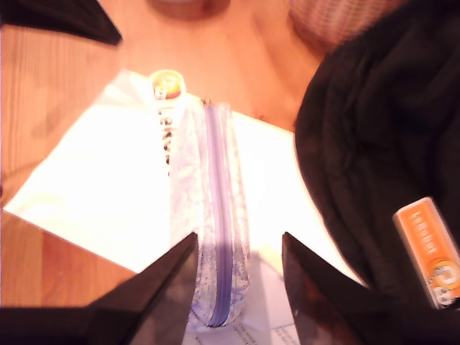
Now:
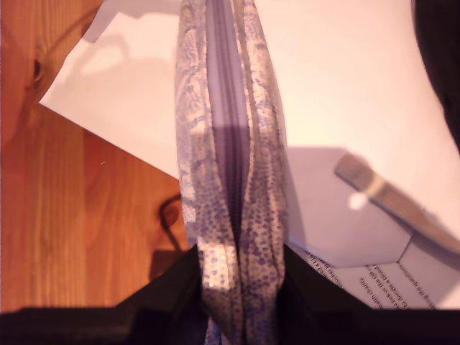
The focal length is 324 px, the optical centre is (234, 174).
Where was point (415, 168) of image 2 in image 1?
hidden
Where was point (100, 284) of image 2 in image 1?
out of view
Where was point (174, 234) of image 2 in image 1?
hidden
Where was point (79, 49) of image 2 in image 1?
[39, 175]
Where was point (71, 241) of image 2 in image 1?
out of view
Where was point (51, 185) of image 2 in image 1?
[8, 297]
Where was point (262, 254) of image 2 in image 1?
moved
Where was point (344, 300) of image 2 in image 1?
on the gripper
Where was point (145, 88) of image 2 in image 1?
[100, 205]
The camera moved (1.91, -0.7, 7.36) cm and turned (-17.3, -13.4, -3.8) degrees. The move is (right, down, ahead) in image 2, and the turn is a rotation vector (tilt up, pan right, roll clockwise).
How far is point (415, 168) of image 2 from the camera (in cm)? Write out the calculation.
Same point in image 1: hidden, so can't triangulate
Estimated depth ≈ 21.6 cm
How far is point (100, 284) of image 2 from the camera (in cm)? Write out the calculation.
Same point in image 1: out of view, so can't triangulate
Estimated depth ≈ 23.2 cm
